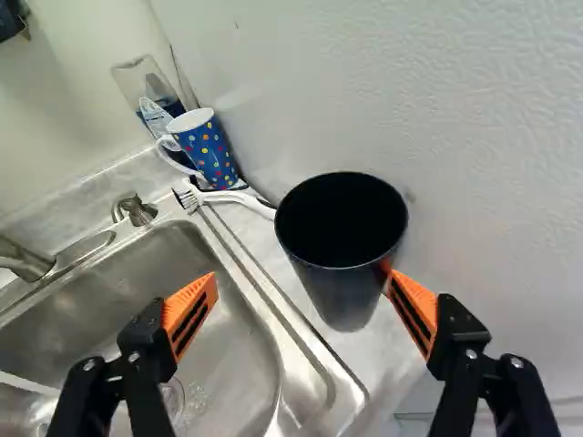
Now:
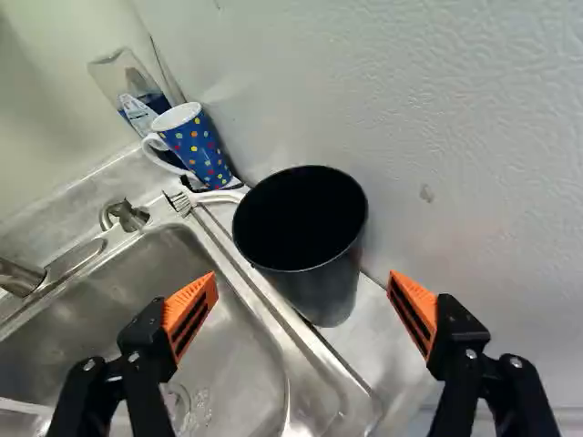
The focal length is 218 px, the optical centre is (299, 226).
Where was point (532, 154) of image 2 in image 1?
[490, 160]
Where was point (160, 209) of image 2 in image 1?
[168, 206]
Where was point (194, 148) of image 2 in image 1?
[205, 150]
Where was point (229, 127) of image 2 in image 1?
[238, 131]
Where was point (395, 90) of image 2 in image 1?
[383, 105]
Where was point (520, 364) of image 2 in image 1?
on the gripper
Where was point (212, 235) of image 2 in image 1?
[217, 233]
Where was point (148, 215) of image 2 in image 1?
[156, 211]
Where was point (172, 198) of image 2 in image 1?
[181, 195]
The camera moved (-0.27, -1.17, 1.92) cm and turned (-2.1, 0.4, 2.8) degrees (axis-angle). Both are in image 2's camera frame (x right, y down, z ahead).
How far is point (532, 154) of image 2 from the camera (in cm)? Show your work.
Match in image 1: (490, 160)
Lens distortion: too large to triangulate
Depth by eye ~ 8.5 cm
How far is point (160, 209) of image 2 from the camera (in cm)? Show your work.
Match in image 1: (168, 206)
Lens distortion: small
Corrected for the turn = (168, 206) rotated by (2.1, -0.4, -2.8) degrees = (164, 204)
Parallax in y = 204 - 209 = -5 px, too small to triangulate
Depth by eye ~ 45.7 cm
